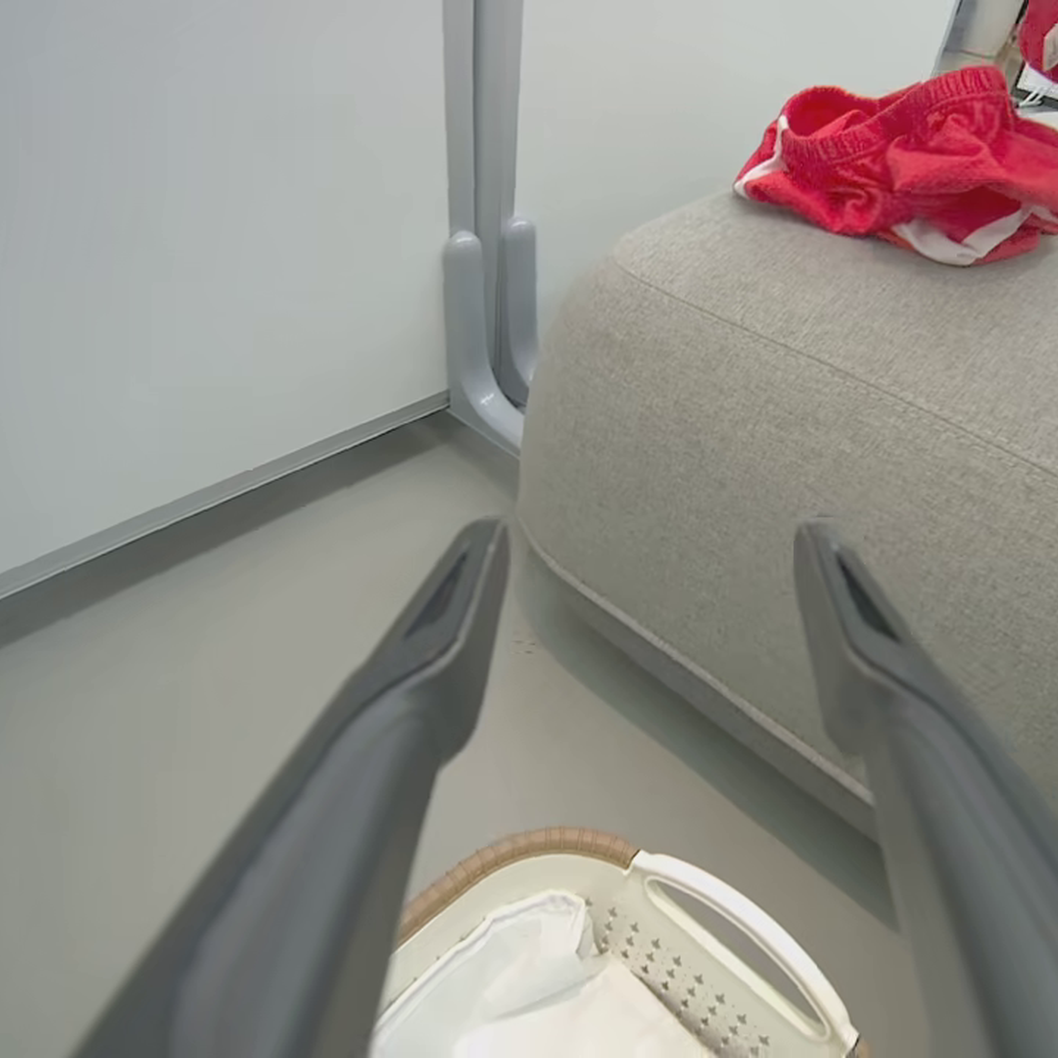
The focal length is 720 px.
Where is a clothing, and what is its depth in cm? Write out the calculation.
Location: (919, 166)
Endpoints: (899, 91), (920, 253)
Size in the image = sqrt((920 - 899)^2 + (253 - 91)^2) = 163 px
True size ≈ 8.9 cm
Depth = focal length * true size / size in the image = 720 * 8.9 / 163 = 39.3 cm
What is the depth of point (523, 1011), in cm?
35.4
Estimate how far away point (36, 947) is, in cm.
40.3
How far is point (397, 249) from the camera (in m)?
0.611
